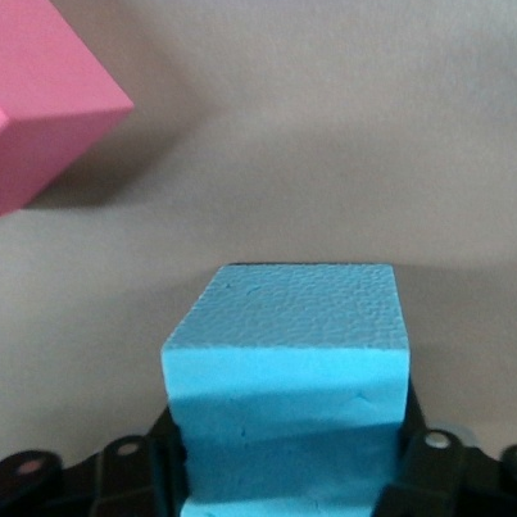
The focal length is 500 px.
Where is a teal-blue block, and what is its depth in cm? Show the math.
Pixel: (286, 359)
Endpoints: (167, 390), (406, 390)
Size in the image = 406 - 167 = 239 px
Actual size ≈ 5.8 cm
Distance from the camera = focal length · actual size / size in the image = 500 · 5.8 / 239 = 12.1 cm
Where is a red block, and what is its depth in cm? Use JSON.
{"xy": [16, 99], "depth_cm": 11.0}
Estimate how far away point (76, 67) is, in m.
0.144
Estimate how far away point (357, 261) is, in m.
0.170
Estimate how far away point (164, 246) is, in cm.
17.4
